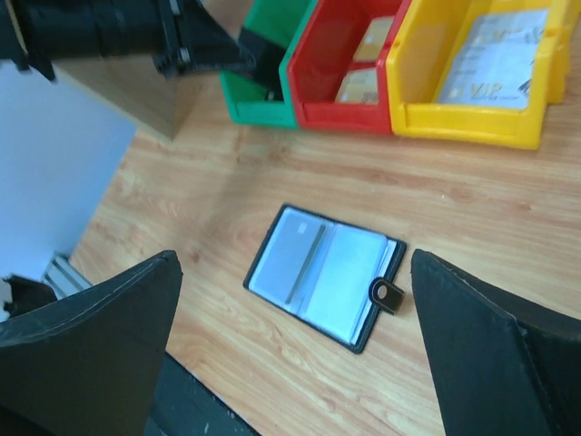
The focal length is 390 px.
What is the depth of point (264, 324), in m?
0.398
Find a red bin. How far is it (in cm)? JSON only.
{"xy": [321, 64], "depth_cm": 43.2}
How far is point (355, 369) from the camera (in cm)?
32.5
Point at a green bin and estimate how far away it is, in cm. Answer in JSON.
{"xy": [278, 17], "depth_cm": 50.8}
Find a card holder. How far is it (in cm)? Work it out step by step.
Pixel: (321, 262)
Edges: (301, 320), (344, 222)
Apparent size = √((344 − 301)² + (320 − 222)²) = 107 px
Physical size ≈ 10.0 cm
Distance = focal length × physical size ÷ apparent size = 390 × 10.0 ÷ 107 = 36.4 cm
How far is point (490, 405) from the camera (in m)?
0.088
